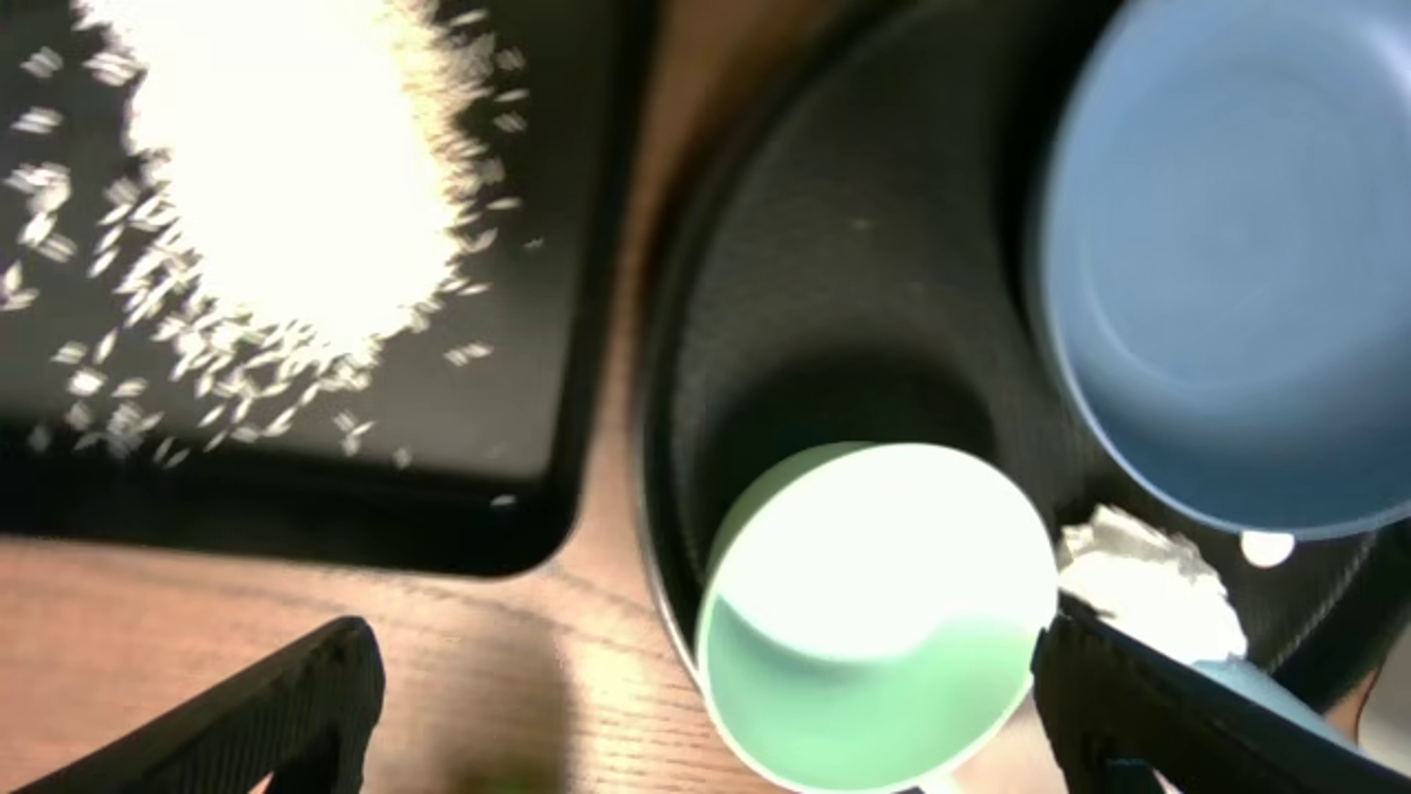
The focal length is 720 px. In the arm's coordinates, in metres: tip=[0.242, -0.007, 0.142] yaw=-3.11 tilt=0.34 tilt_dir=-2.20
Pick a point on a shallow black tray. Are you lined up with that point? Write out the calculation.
Shallow black tray: pixel (468, 514)
Spot straight below the gripper: (609, 414)
Offset right in the picture ≈ -0.048 m
Offset up in the picture ≈ -0.031 m
Picture right, in the arm's axes = (cos(yaw), sin(yaw)) = (cos(-3.11), sin(-3.11)) = (-1.000, -0.032)
Picture up, in the arm's axes = (-sin(yaw), cos(yaw)) = (0.032, -1.000)
Move = offset right × picture right + offset up × picture up = -0.048 × (-1.000, -0.032) + (-0.031) × (0.032, -1.000) = (0.047, 0.033) m
New position = tip + move = (0.242, -0.007) + (0.047, 0.033) = (0.289, 0.026) m
Distance to move = √(0.047² + 0.033²) = 0.057 m
Lined up (within 0.02 m)? 0.057 ≥ 0.02, so no
